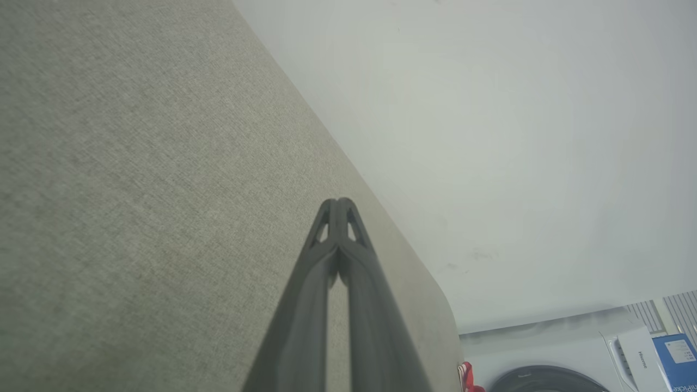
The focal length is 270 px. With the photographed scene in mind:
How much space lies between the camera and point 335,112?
619 mm

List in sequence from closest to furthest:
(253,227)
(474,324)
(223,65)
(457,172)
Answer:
(253,227) < (223,65) < (457,172) < (474,324)

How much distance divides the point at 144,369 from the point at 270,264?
0.102 metres

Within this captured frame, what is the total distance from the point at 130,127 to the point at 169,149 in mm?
25

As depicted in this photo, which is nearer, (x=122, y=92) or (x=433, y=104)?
(x=122, y=92)

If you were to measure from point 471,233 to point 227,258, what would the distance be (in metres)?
0.777

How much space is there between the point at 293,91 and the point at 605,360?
1251 mm

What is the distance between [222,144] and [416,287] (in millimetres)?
413

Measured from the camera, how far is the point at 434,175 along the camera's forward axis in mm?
698

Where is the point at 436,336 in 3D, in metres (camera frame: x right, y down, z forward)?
(0.161, 0.269, 0.476)

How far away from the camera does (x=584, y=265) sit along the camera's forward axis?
0.848 meters

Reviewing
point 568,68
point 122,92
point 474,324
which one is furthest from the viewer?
point 474,324

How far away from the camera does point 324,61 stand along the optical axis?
0.555 m

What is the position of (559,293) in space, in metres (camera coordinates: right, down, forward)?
(0.774, 0.391, 0.947)

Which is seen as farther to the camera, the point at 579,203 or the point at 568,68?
the point at 579,203

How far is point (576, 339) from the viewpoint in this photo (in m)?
0.933

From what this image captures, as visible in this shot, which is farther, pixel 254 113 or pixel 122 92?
pixel 254 113

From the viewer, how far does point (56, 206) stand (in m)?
0.121

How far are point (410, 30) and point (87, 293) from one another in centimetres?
57.5

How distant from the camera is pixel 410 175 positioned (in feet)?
2.314

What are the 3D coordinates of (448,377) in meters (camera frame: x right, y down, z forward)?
(0.173, 0.328, 0.449)

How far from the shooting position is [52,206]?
0.394 feet

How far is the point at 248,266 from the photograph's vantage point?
20.2cm
